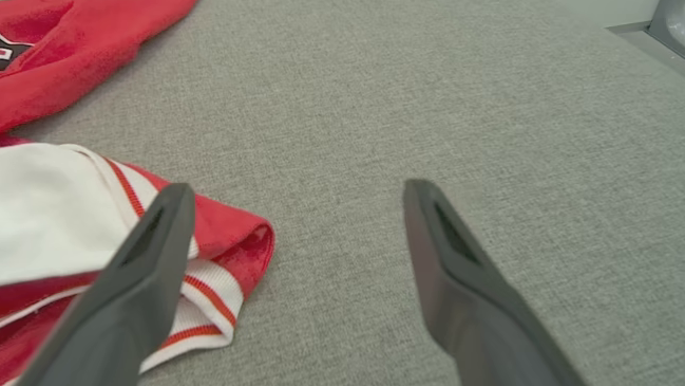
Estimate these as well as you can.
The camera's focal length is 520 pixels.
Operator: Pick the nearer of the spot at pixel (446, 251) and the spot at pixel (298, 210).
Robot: The spot at pixel (446, 251) is closest.
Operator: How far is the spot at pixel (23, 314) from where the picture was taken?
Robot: 6.2 inches or so.
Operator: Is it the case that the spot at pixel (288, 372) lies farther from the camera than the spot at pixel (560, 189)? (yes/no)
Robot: no
